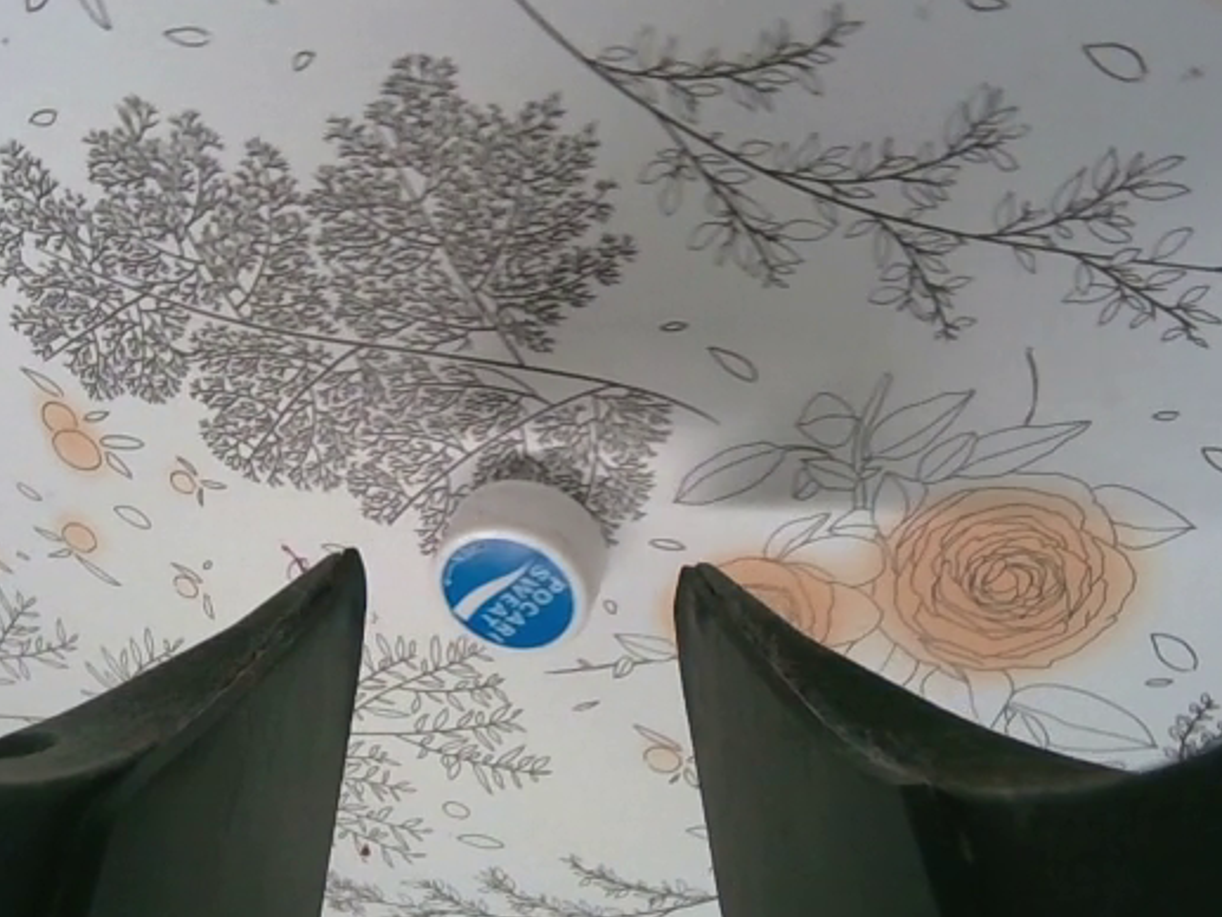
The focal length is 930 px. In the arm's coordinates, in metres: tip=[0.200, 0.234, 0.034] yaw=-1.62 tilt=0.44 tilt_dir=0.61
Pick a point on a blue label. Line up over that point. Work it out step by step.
Blue label: at (514, 582)
Where the gripper would land: (536, 541)
Gap right in the image ≈ -0.004 m
Gap up in the image ≈ -0.008 m
Image right, in the arm's axes = (cos(yaw), sin(yaw)) = (cos(-1.62), sin(-1.62)) = (-0.049, -0.999)
Image up, in the arm's axes = (-sin(yaw), cos(yaw)) = (0.999, -0.049)
Move = gap right × image right + gap up × image up = -0.004 × (-0.049, -0.999) + (-0.008) × (0.999, -0.049) = (-0.008, 0.004) m
Target = tip + move = (0.200, 0.234) + (-0.008, 0.004) = (0.192, 0.238) m
Distance to move = √((-0.008)² + 0.004²) = 0.009 m
Already lined up (within 0.02 m)? 0.009 < 0.02, so yes
